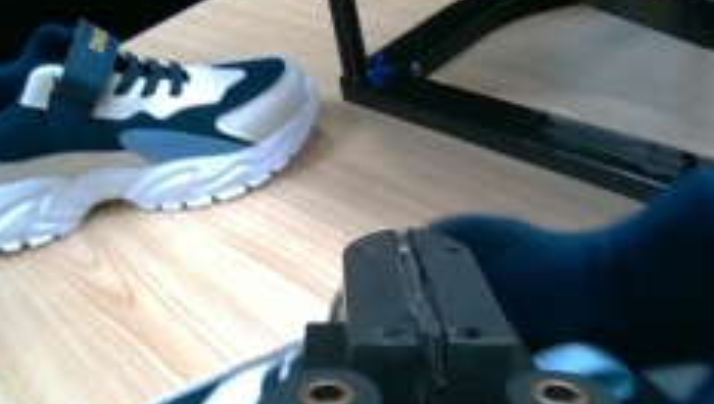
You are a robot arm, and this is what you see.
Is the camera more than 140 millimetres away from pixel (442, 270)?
No.

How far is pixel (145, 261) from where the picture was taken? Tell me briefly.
Its depth is about 339 millimetres.

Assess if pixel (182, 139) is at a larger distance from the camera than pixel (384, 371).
Yes.

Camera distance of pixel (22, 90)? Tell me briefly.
I'd say 331 millimetres.

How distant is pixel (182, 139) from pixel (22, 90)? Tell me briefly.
Estimated: 80 millimetres.

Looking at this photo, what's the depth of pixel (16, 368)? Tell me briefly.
I'd say 297 millimetres.

